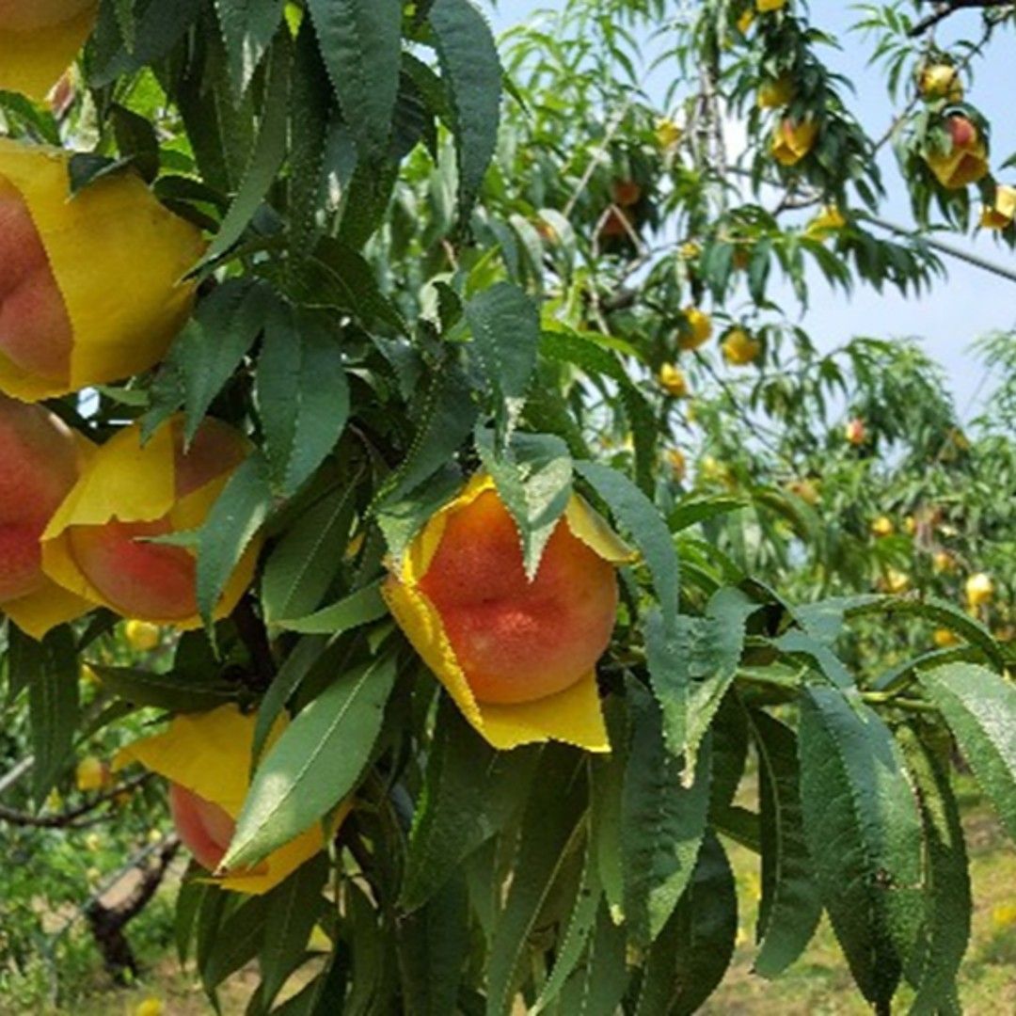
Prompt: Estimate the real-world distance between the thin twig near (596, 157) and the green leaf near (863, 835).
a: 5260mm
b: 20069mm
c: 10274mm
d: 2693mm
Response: d

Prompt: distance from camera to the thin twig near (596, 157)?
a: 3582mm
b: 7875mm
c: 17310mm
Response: a

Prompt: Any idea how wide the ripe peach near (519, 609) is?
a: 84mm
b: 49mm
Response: a

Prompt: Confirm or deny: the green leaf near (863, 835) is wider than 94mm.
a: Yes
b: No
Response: b

